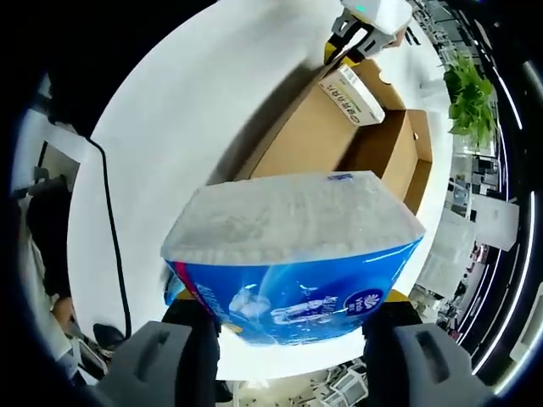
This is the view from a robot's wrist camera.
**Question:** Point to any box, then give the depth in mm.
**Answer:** (327, 128), 279 mm

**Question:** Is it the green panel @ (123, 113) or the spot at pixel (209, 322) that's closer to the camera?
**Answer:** No green panel in view

